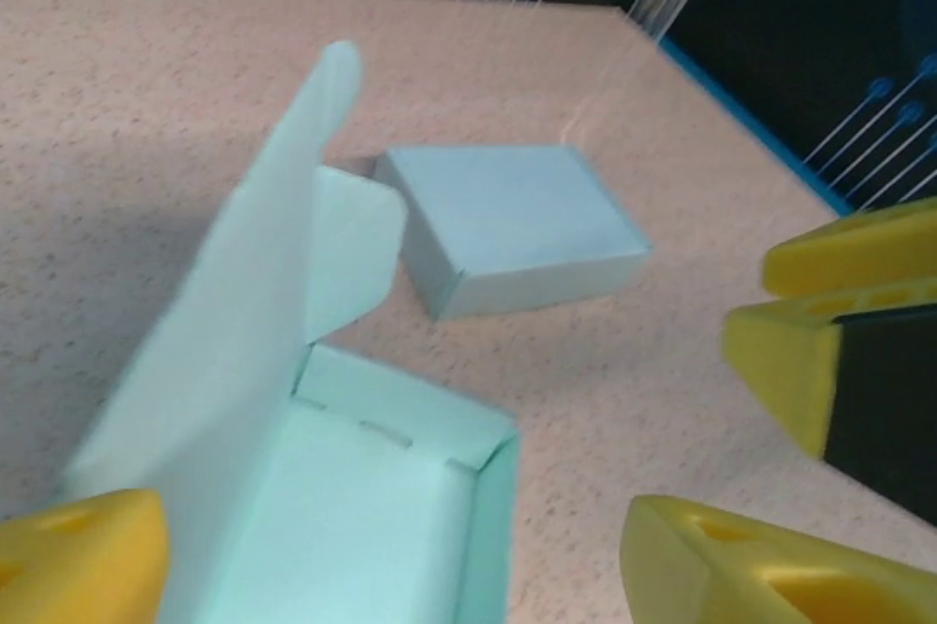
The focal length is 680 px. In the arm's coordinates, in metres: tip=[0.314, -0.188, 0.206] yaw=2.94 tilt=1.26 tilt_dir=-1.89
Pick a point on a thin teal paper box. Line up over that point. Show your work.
Thin teal paper box: pixel (337, 489)
Where the gripper would land: below the image
Error right in the image ≈ 0.039 m
Error up in the image ≈ 0.102 m
Image right, in the arm's axes = (cos(yaw), sin(yaw)) = (cos(2.94), sin(2.94)) = (-0.980, 0.200)
Image up, in the arm's axes = (-sin(yaw), cos(yaw)) = (-0.200, -0.980)
Move = error right * image right + error up * image up = 0.039 * (-0.980, 0.200) + 0.102 * (-0.200, -0.980) = (-0.059, -0.092) m
Goal = tip + move = (0.314, -0.188) + (-0.059, -0.092) = (0.255, -0.280) m
Length of the move = sqrt((-0.059)^2 + (-0.092)^2) = 0.109 m
Lined up before moving (within 0.02 m)? 0.109 >= 0.02, so no
